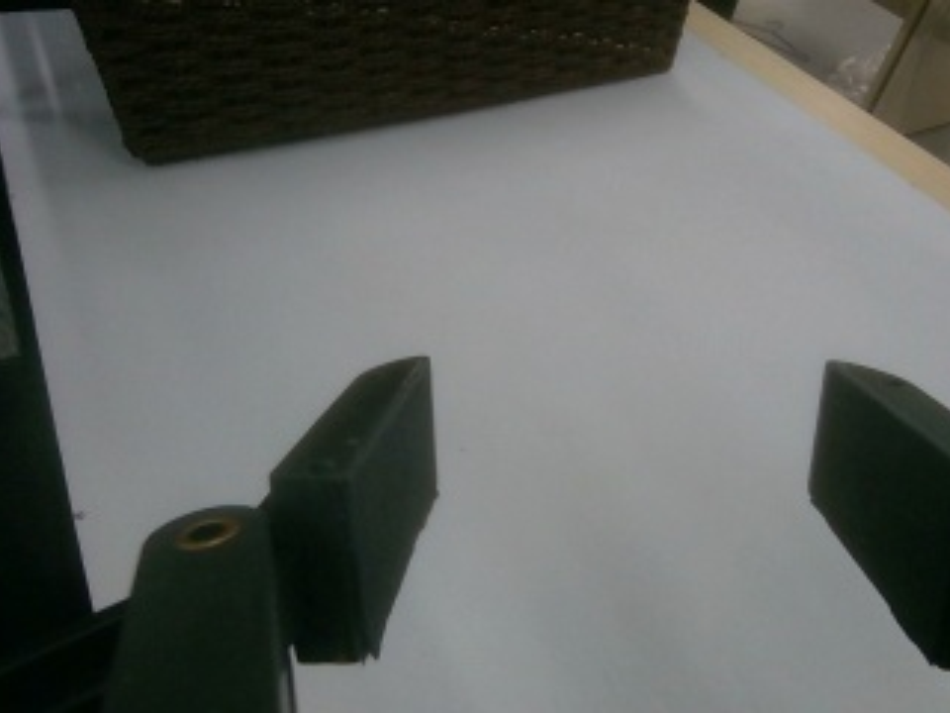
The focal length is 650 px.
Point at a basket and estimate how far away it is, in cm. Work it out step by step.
Pixel: (384, 57)
Endpoints: (105, 83), (601, 83)
Apparent span = 601 − 105 = 496 px
Physical span ≈ 30.0 cm
Depth = focal length × physical span / apparent span = 650 × 30.0 / 496 = 39.3 cm
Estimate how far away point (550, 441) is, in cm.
26.9
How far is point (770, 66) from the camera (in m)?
0.565
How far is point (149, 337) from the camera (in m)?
0.277
